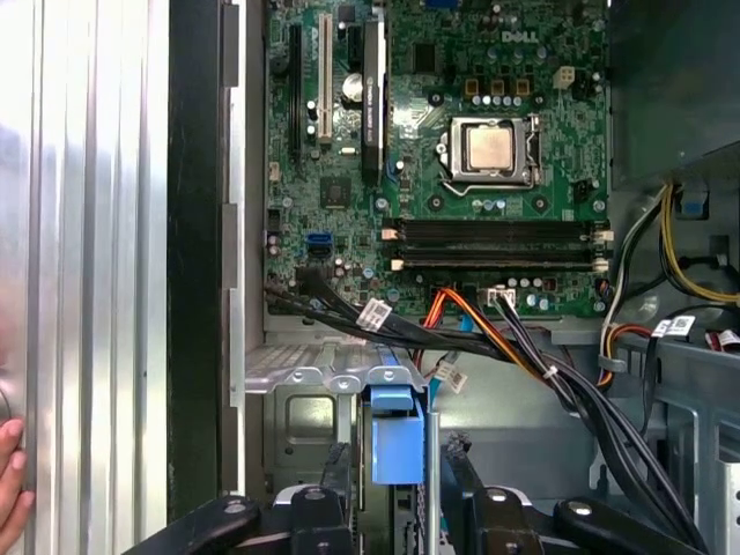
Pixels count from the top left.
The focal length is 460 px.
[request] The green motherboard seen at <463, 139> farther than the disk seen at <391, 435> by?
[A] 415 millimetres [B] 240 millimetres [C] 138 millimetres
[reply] C
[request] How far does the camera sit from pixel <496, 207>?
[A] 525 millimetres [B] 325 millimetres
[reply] B
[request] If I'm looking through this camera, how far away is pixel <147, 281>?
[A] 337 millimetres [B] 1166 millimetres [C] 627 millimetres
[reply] A
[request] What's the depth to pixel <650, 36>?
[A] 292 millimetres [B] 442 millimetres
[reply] A
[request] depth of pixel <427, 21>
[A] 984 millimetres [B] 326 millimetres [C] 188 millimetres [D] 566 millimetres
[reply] B
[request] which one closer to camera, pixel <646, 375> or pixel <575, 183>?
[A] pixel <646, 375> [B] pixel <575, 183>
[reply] A
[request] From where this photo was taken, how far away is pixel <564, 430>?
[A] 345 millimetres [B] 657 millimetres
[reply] A
